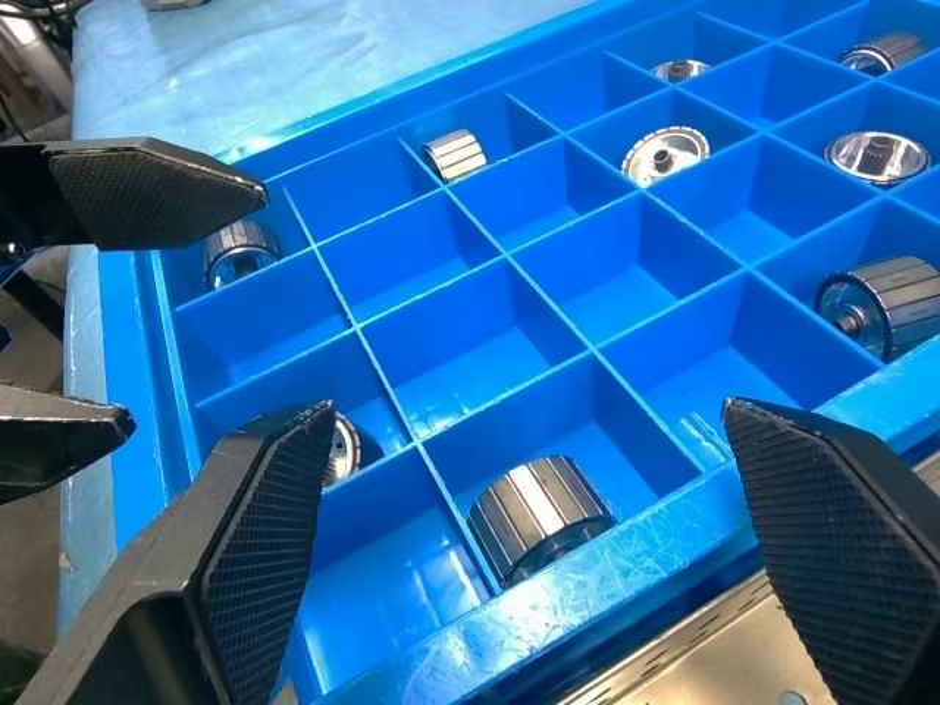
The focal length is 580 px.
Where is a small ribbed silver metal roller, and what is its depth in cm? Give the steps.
Position in the image: (539, 510)
Opposite edges: (480, 547), (587, 482)
Span in pixels = √((587 - 480)² + (547 - 482)²) = 125 px
Physical span ≈ 3.2 cm
Depth = focal length · physical span / span in pixels = 580 · 3.2 / 125 = 14.8 cm
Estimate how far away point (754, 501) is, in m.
0.095
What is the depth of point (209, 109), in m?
0.459
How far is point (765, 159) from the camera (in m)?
0.225
